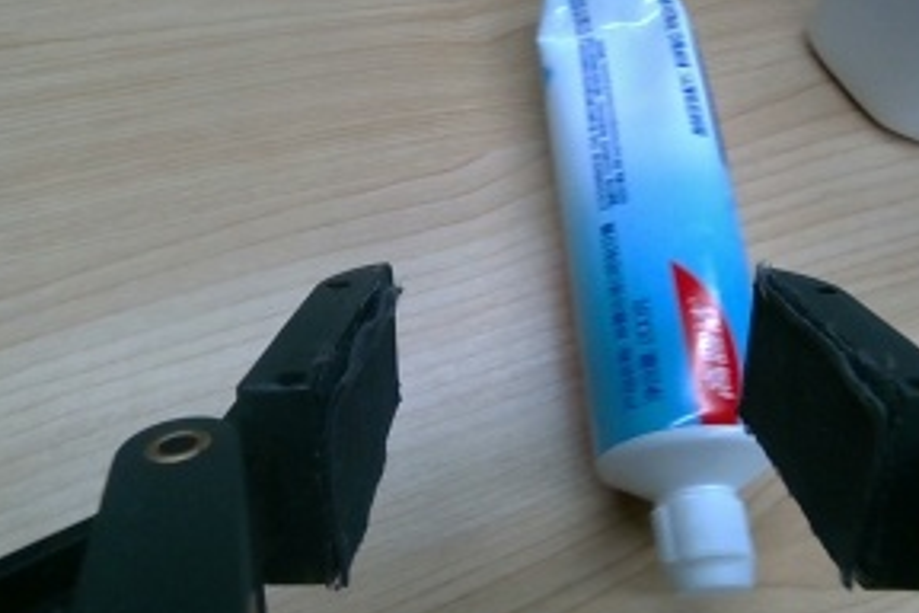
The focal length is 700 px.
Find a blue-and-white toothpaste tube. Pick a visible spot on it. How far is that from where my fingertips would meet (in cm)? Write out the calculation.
Where the fingertips would meet: pixel (566, 324), depth ≈ 11.4 cm
Blue-and-white toothpaste tube: pixel (658, 269), depth ≈ 14.8 cm
Ahead = object depth − fingertip depth = 14.8 − 11.4 = 3.4 cm
Right of the fingertips ≈ 2.3 cm
Down from the fingertips ≈ -0.9 cm
Total distance = √(ahead² + right² + down²) = √(3.4² + 2.3² + (-0.9)²) = 4.2 cm
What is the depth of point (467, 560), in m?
0.149
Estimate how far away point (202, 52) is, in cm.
22.7
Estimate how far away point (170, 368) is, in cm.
16.9
